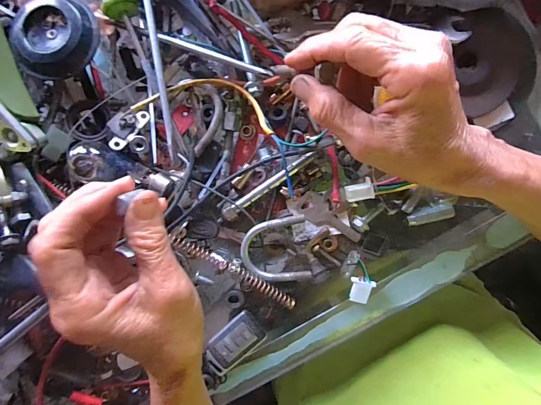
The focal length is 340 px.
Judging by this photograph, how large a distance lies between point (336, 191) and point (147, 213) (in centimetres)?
15.5

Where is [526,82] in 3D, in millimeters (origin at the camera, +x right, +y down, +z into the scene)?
(200, -94, 266)

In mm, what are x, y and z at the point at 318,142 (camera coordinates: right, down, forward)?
(37, -46, 261)

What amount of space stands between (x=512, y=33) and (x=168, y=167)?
0.299 meters

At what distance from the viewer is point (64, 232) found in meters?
0.169

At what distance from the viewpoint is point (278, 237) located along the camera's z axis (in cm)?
30.1

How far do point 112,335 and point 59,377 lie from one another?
7.93 inches

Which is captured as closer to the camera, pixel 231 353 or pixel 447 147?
pixel 447 147

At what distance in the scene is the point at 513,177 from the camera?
213 millimetres

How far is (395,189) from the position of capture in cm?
27.1

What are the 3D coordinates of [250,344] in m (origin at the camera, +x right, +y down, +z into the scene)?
(-0.018, 0.125, 0.298)

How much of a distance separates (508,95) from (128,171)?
0.314 meters

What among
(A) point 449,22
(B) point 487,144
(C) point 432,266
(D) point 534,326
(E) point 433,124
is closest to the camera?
(E) point 433,124

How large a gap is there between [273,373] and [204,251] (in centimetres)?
13.2

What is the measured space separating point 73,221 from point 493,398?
11.05 inches

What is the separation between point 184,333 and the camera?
0.664 ft

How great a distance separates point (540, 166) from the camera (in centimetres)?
22.4

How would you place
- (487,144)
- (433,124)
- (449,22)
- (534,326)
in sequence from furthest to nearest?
(534,326) > (449,22) > (487,144) > (433,124)

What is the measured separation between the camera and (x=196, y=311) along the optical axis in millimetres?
208

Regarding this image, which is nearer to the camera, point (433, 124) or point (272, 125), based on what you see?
point (433, 124)

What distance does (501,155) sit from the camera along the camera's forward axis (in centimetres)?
21.9

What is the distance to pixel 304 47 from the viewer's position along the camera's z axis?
0.195 m
